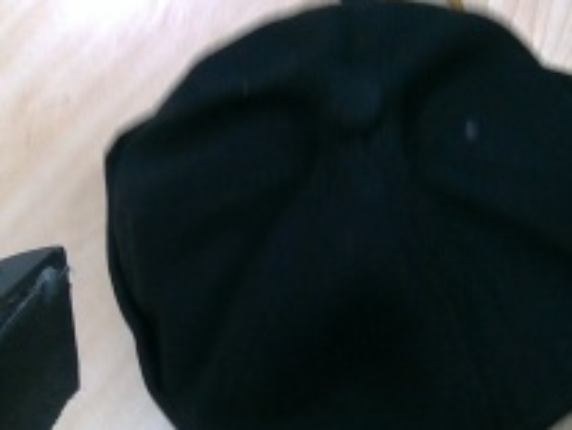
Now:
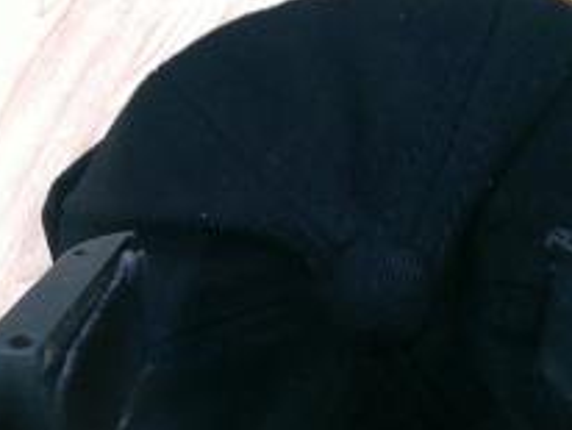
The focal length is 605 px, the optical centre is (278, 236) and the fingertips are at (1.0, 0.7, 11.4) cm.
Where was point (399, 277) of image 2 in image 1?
[366, 89]
